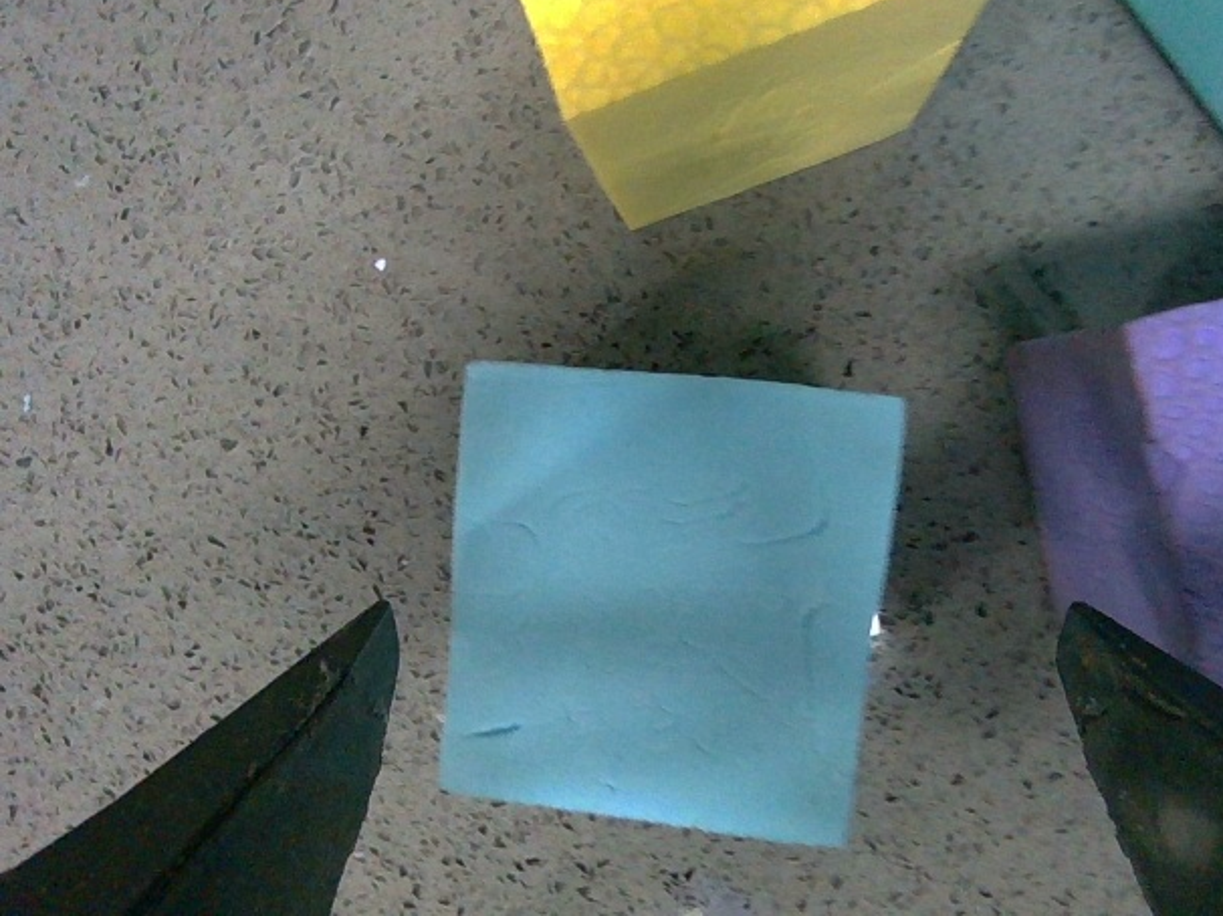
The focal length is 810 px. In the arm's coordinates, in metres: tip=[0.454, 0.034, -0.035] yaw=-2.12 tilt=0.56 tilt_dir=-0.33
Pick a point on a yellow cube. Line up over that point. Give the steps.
Yellow cube: pixel (715, 69)
Going straight down, the gripper lands at: (709, 621)
Gap right in the image ≈ 0.000 m
Gap up in the image ≈ 0.066 m
Image right, in the arm's axes = (cos(yaw), sin(yaw)) = (cos(-2.12), sin(-2.12)) = (-0.522, -0.853)
Image up, in the arm's axes = (-sin(yaw), cos(yaw)) = (0.853, -0.522)
Move = gap right × image right + gap up × image up = 0.000 × (-0.522, -0.853) + 0.066 × (0.853, -0.522) = (0.056, -0.034) m
Goal = tip + move = (0.454, 0.034) + (0.056, -0.034) = (0.510, 0.000) m
Length of the move = √(0.056² + (-0.034)²) = 0.066 m
Lined up already (within 0.02 m)? 0.066 ≥ 0.02, so no
